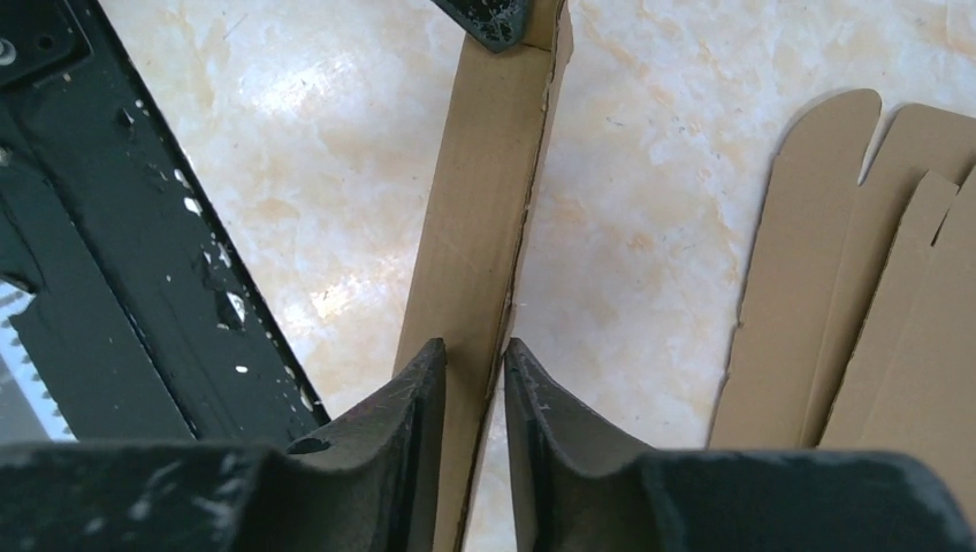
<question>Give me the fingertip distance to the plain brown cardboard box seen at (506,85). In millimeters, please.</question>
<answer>83 mm.</answer>
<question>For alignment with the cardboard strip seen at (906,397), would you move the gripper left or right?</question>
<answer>Right.</answer>
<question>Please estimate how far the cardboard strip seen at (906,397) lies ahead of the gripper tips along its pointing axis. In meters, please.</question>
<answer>0.058 m.</answer>
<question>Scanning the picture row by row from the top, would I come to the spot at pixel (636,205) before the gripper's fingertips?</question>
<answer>Yes.</answer>
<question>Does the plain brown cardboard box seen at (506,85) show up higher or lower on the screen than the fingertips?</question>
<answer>Higher.</answer>
